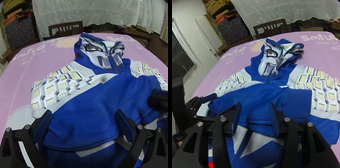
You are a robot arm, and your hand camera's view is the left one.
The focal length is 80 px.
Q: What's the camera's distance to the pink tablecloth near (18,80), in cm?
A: 19.7 cm
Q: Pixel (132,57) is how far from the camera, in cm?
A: 27.2 cm
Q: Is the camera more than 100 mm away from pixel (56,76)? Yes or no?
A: yes
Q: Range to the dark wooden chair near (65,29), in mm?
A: 721 mm
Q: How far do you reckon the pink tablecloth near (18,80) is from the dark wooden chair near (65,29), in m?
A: 0.788 m
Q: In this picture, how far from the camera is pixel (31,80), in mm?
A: 191 mm
